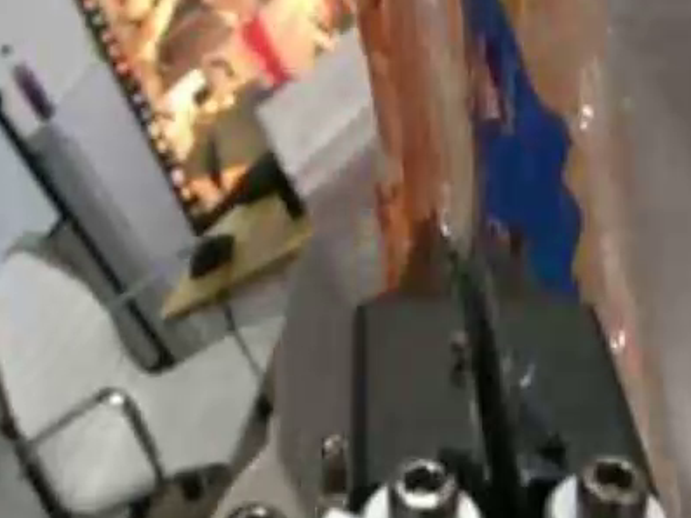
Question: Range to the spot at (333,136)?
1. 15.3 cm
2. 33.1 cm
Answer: 2. 33.1 cm

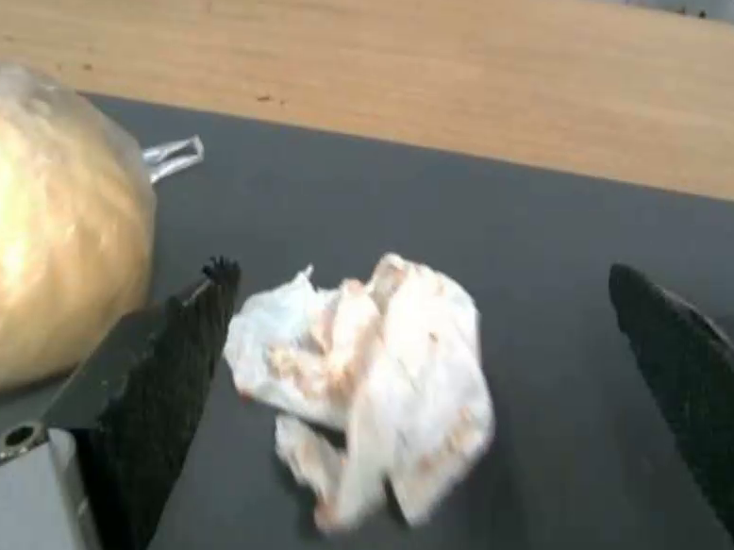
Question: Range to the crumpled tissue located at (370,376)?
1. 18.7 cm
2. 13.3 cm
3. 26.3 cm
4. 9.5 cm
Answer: 2. 13.3 cm

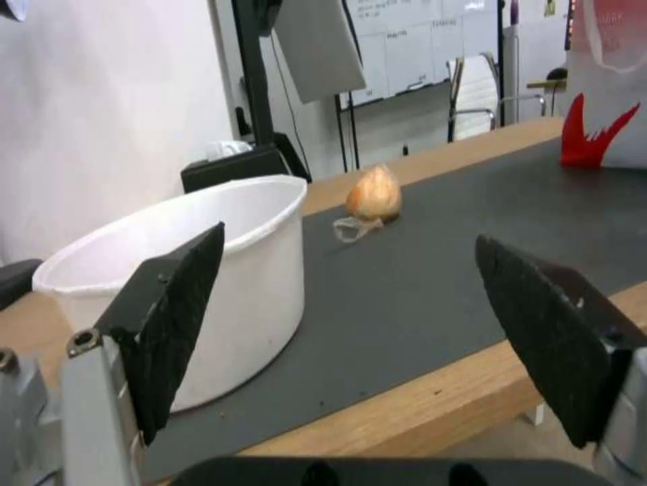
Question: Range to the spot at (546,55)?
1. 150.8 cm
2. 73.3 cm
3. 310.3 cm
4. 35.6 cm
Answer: 3. 310.3 cm

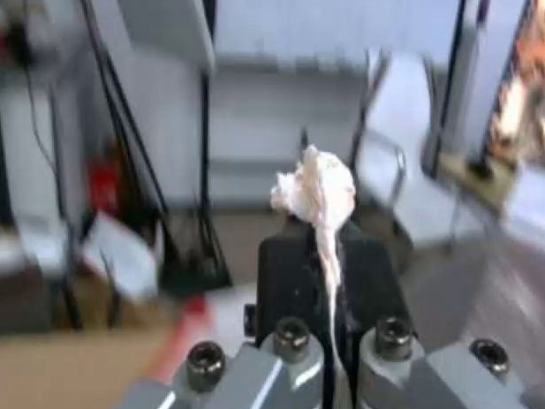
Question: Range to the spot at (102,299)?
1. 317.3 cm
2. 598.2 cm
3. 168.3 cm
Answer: 3. 168.3 cm

